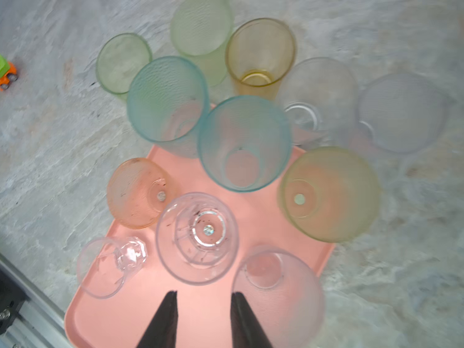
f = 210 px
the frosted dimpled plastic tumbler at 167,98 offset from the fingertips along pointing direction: 5.8 in
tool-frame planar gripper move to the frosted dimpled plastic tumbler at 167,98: left by 1.3 in, up by 2.7 in
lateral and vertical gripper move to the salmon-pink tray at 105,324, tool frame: left by 5.6 in, down by 8.7 in
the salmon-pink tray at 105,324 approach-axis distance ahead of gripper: 4.9 in
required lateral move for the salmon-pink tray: left
